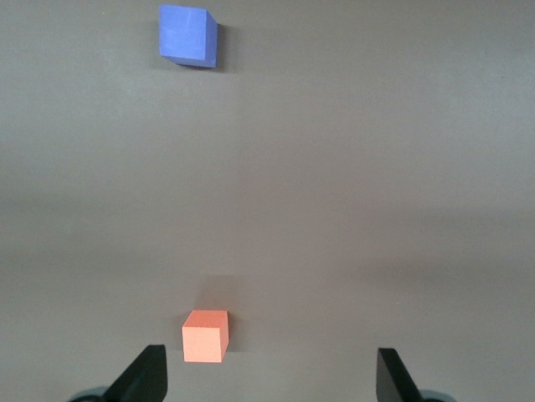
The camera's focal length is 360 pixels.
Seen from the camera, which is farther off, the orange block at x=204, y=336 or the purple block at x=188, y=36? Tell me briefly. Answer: The orange block, it's more distant.
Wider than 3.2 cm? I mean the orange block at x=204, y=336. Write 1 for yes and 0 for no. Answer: 1
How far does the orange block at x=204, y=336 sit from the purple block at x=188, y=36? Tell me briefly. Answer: approx 43.3 cm
